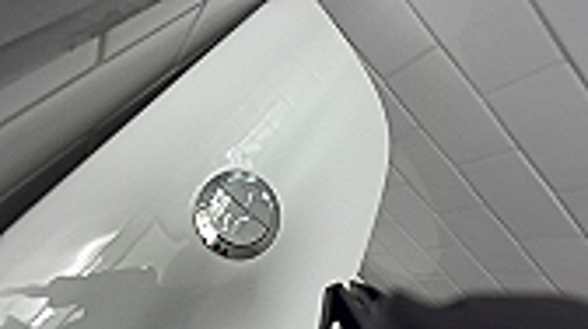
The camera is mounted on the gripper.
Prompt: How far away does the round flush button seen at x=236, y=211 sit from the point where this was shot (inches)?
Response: 8.3

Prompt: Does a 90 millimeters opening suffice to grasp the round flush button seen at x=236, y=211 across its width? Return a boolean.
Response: true

